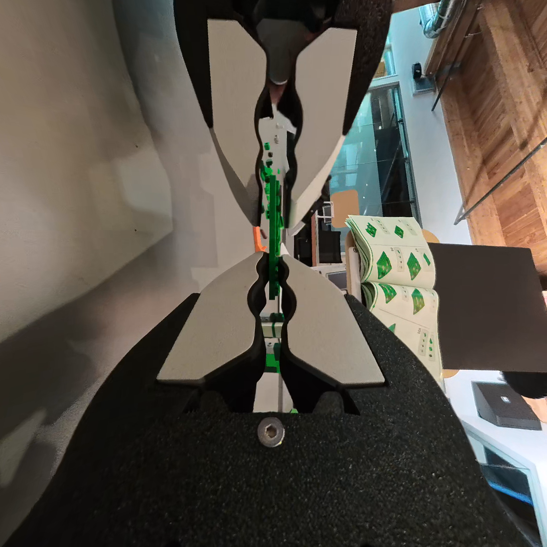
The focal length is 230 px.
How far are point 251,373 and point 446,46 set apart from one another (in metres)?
6.447

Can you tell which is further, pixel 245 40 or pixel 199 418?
pixel 245 40

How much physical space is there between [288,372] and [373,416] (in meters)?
0.026

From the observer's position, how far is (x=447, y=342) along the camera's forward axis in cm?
48.9

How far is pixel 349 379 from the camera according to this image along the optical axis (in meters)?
0.064

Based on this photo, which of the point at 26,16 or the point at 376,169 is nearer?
the point at 26,16

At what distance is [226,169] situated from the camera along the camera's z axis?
124mm

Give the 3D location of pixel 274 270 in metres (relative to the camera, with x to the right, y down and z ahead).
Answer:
(0.001, -0.001, 0.122)

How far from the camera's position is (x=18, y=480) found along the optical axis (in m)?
0.076

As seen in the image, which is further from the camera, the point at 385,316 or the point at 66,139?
the point at 385,316

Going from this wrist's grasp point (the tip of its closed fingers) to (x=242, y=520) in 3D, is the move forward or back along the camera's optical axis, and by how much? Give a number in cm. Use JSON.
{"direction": "back", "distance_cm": 10.5}

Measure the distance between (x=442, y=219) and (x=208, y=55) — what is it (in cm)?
476.5

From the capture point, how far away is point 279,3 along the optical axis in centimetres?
10.2

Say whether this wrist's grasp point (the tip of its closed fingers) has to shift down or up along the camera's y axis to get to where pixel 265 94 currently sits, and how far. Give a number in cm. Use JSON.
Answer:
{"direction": "up", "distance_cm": 7.7}

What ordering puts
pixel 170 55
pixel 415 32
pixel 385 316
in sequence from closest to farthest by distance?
pixel 170 55
pixel 385 316
pixel 415 32

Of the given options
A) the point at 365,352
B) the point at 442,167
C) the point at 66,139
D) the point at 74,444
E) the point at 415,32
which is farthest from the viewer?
the point at 415,32

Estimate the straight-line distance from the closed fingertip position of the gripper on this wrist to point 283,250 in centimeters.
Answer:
39.2

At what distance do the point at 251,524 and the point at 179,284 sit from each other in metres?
0.143

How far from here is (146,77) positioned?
0.138 metres

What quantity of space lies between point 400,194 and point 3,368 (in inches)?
199.34

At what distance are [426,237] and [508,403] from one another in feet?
12.134

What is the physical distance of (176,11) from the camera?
0.324ft

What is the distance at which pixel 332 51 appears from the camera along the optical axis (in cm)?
10.4

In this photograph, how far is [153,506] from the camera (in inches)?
1.56

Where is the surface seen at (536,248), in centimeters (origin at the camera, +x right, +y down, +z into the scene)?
(334.6, -32.1, 291.8)

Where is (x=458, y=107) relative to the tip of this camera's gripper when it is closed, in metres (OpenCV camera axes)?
(3.368, -3.011, 4.027)

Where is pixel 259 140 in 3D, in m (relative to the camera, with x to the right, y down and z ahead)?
(-0.007, -0.068, 0.118)
